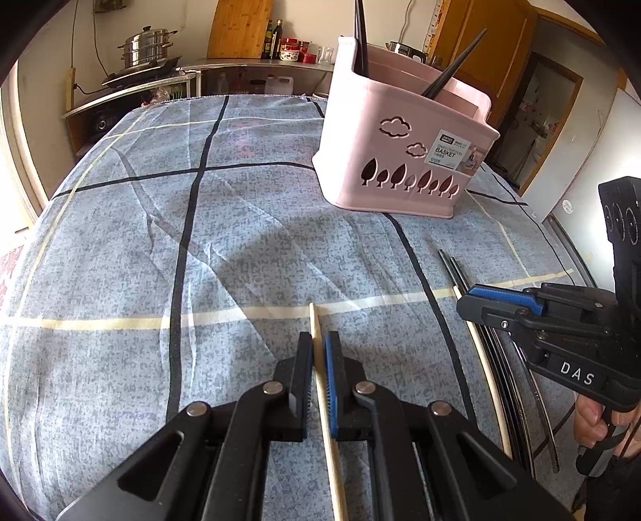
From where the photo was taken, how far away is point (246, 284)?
13.6 cm

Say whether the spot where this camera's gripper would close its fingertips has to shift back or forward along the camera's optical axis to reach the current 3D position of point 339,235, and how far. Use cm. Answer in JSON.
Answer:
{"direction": "forward", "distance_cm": 4.3}

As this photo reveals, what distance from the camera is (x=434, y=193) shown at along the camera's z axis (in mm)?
205

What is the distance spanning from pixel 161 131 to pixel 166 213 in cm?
19.9

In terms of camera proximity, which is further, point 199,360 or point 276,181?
point 276,181

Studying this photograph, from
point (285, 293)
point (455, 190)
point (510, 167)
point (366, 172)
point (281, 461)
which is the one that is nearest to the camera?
point (281, 461)

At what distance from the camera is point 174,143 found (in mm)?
224

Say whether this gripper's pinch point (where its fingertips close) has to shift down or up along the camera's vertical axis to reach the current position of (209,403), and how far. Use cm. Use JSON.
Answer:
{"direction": "down", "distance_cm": 2.5}

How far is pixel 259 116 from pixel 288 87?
1112 millimetres

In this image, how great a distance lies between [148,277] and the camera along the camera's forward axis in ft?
0.413

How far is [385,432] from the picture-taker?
2.30 inches

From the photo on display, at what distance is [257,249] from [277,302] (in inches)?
1.55

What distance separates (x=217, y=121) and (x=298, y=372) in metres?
0.340

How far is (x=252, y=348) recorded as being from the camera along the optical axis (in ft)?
0.382

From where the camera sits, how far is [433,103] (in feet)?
0.417

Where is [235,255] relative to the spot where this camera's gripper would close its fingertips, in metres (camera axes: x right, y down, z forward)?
(-0.050, -0.047, 0.015)

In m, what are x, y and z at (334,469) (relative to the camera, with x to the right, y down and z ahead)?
(0.008, 0.089, 0.088)

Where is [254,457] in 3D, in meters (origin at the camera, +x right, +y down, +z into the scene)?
(-0.016, 0.047, 0.050)

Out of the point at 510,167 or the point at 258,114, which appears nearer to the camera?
the point at 258,114

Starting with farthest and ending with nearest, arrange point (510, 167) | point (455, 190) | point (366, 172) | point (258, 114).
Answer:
point (510, 167), point (258, 114), point (455, 190), point (366, 172)

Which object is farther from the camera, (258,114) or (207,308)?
(258,114)

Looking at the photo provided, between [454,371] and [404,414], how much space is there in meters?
0.088

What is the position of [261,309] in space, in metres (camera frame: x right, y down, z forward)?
(-0.030, 0.018, 0.129)

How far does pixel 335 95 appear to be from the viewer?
0.168 meters

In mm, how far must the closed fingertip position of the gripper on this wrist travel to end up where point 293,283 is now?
36

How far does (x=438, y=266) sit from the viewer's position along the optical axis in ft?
0.581

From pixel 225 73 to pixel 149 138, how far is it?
1.127m
